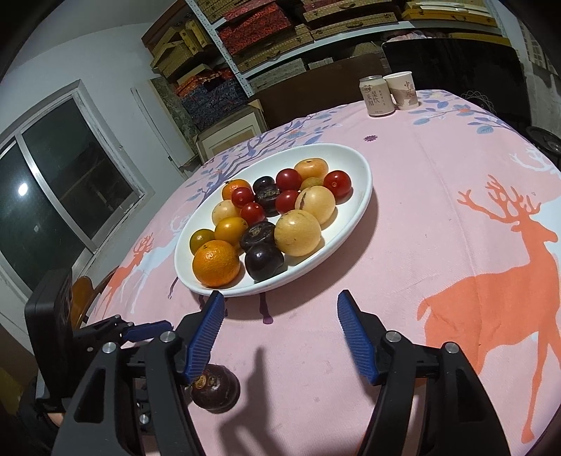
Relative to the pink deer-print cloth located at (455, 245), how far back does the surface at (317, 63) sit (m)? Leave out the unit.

0.861

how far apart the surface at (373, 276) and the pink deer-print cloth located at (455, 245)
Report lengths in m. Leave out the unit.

0.074

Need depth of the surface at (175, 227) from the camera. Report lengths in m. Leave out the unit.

0.415

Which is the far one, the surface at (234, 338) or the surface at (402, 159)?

surface at (402, 159)

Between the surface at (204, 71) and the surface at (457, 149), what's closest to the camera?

surface at (457, 149)

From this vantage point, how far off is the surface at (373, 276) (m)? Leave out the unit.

0.154

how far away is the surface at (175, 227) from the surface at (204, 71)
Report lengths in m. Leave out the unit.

1.682

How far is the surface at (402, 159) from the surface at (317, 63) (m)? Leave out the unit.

1.232

